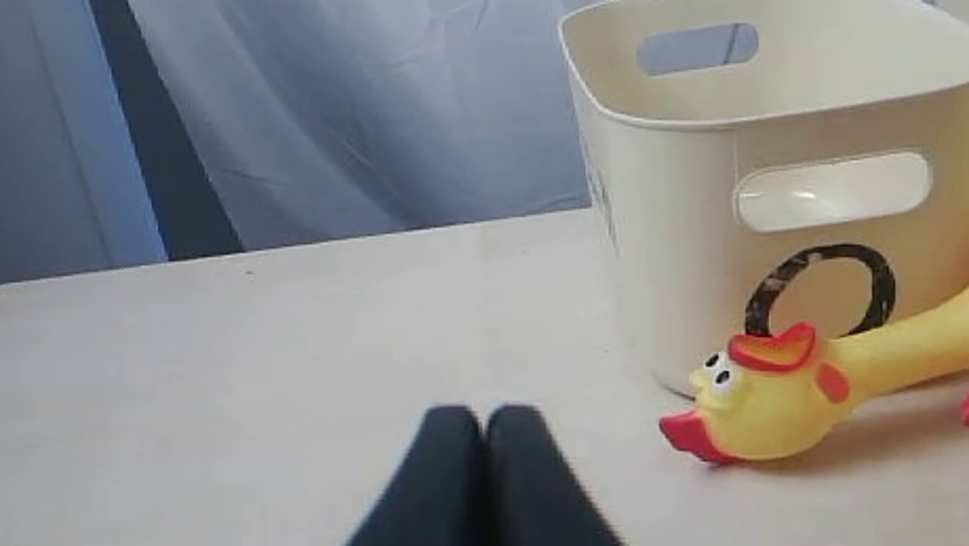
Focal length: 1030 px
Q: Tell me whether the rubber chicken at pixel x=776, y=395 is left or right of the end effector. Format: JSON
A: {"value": "right"}
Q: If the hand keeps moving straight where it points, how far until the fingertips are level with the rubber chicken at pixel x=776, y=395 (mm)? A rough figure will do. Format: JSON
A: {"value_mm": 260}
